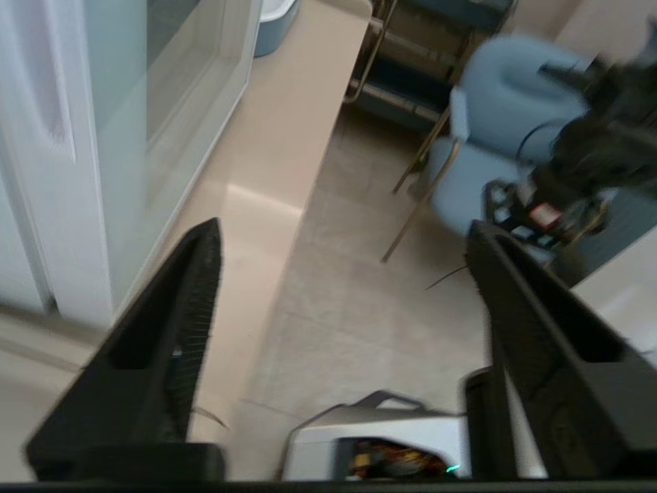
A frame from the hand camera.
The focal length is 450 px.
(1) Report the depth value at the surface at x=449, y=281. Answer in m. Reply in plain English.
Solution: 2.00 meters or so.
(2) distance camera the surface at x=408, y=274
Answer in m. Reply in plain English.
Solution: Maybe 1.94 meters.
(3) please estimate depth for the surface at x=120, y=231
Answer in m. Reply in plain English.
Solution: I'd estimate 0.27 meters.
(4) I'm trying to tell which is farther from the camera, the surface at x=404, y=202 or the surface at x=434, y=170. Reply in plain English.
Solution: It would be the surface at x=404, y=202.
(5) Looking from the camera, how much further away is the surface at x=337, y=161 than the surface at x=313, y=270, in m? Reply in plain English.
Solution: It's 0.43 meters farther away.
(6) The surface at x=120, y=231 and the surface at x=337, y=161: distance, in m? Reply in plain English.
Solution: About 1.98 meters.
